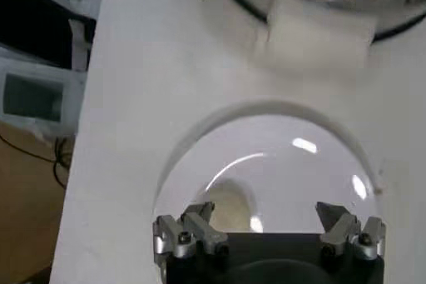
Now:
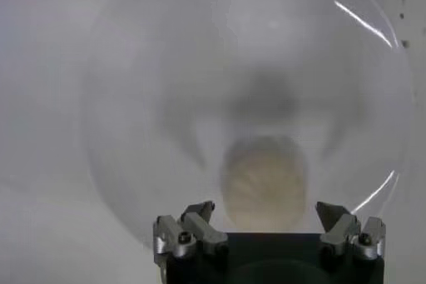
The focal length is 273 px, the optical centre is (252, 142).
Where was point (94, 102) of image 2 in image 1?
[166, 209]
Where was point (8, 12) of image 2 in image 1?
[119, 134]
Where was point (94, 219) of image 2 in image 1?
[146, 283]
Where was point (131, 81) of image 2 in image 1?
[192, 196]
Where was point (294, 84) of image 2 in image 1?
[299, 211]
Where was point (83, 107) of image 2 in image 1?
[159, 212]
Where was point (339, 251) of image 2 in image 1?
on the gripper
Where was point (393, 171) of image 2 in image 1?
hidden
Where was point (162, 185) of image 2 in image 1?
hidden
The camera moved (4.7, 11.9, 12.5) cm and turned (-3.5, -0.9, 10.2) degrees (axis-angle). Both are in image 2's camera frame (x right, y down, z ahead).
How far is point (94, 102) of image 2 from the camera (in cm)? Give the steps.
In image 1: (166, 209)
Lens distortion: small
With the camera's turn undone = (166, 209) rotated by (3.5, 0.9, -10.2) degrees = (183, 205)
Parallax in y = 205 - 102 = 103 px
Pixels from centre = 205 - 142 = 63 px
Depth = (focal length × move down - pixels from centre × move ahead) / parallax = (273 × 11.9 - 63 × 12.5) / 103 = (3248.7 - 787.5) / 103 = 2461.2 / 103 = 23.9 cm
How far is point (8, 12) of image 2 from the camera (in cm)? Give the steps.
In image 1: (119, 134)
Lens distortion: small
With the camera's turn undone = (119, 134) rotated by (3.5, 0.9, -10.2) degrees = (123, 141)
Parallax in y = 141 - 12 = 129 px
Pixels from centre = 141 - 142 = -1 px
Depth = (focal length × move down - pixels from centre × move ahead) / parallax = (273 × 11.9 - (-1) × 12.5) / 129 = (3248.7 - (-12.5)) / 129 = 3261.2 / 129 = 25.3 cm
